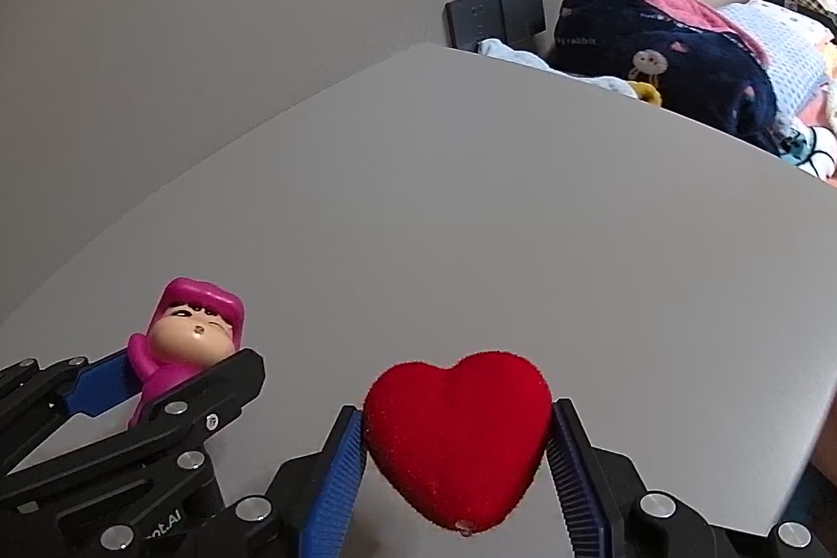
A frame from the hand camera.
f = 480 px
The red heart near (455, 438) measures 0.041 m across.
The z-distance from the camera to the red heart near (455, 438) is 0.105 m.
